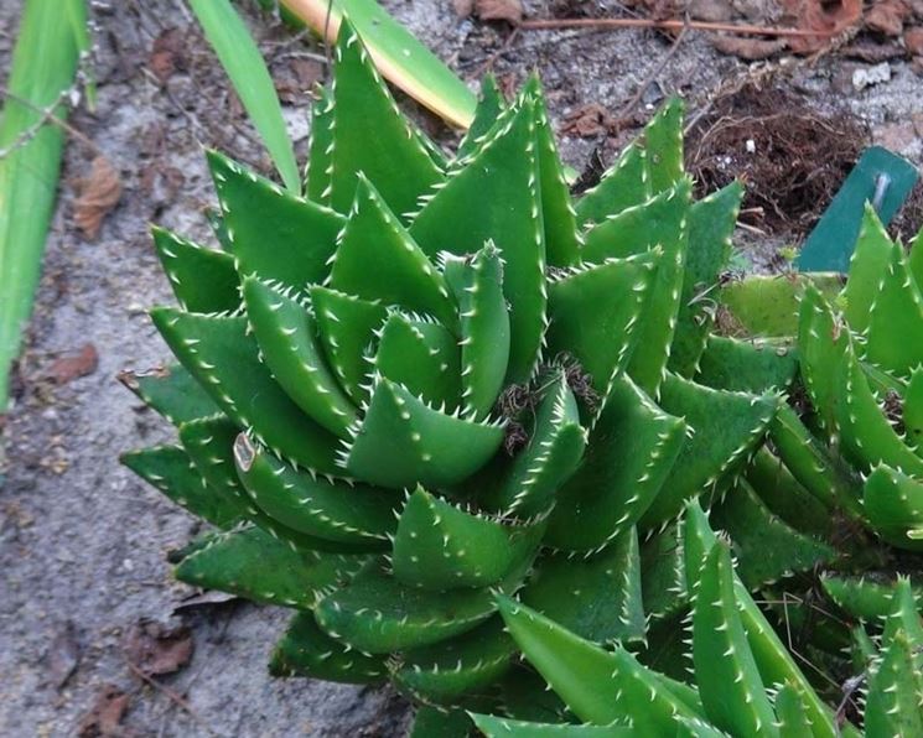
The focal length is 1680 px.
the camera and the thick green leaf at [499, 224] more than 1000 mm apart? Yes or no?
no
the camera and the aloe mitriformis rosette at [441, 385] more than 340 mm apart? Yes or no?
yes
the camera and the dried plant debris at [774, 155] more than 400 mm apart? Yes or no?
yes
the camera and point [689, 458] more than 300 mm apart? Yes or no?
yes
